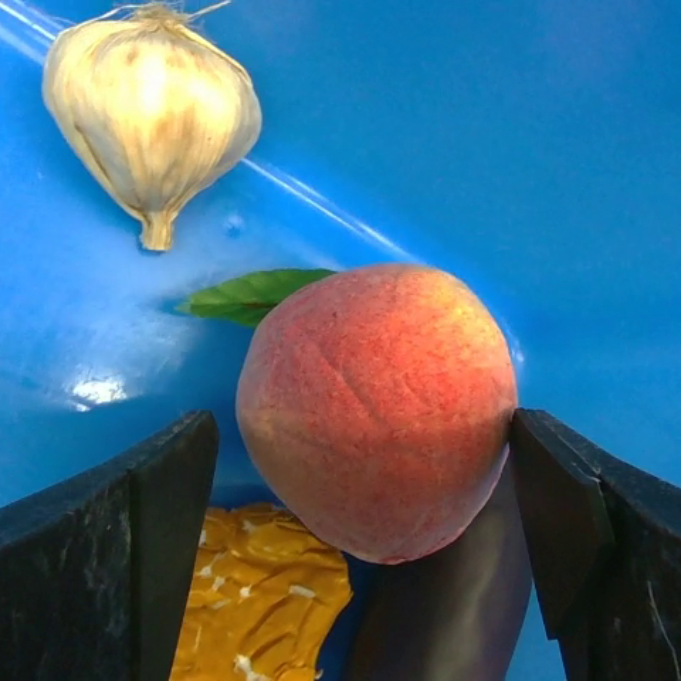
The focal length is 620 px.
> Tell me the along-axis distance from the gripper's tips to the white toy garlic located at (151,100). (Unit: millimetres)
About 43 mm.
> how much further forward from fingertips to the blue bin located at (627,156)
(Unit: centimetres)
About 4.7 cm.
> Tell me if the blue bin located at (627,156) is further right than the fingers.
Yes.
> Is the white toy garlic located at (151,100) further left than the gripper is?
Yes.
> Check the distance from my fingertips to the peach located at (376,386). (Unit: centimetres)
About 2.3 cm.
